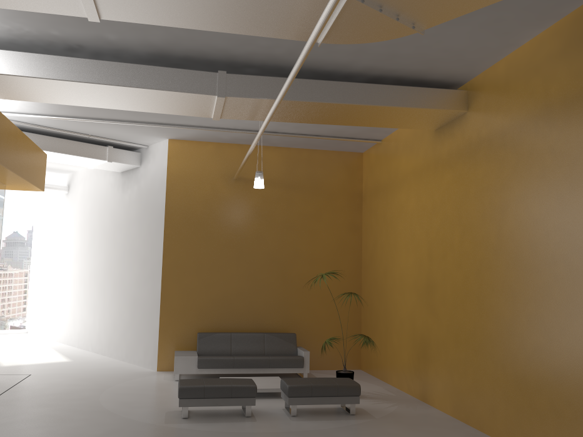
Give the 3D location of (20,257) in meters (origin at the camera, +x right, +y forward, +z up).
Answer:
(-8.09, 16.56, -1.18)

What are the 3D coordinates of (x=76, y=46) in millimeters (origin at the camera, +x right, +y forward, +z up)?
(-2579, 6626, 2058)

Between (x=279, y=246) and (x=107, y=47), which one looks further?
(x=279, y=246)

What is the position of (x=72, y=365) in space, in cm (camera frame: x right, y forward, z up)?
(-433, 1095, -290)

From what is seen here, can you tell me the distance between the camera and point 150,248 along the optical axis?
11137 mm

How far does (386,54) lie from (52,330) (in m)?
12.3

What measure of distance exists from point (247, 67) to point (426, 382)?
17.2 feet

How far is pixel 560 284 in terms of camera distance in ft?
18.0

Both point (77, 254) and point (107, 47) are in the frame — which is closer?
point (107, 47)

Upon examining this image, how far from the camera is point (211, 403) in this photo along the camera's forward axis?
280 inches

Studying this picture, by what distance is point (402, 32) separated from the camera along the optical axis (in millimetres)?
5175

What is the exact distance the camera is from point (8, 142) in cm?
798

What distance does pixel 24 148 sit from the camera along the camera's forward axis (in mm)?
8805

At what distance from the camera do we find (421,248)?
28.5 ft

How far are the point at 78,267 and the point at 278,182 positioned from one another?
605cm

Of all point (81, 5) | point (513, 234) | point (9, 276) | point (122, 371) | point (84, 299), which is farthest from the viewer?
point (9, 276)

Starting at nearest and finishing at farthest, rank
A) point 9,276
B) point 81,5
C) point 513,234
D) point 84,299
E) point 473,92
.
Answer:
point 81,5 < point 513,234 < point 473,92 < point 84,299 < point 9,276

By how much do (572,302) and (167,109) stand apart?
5.34 metres

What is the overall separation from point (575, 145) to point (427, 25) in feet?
6.14

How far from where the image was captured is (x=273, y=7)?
4742mm

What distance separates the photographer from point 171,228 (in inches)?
426

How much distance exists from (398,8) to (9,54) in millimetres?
4467

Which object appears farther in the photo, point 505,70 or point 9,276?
point 9,276
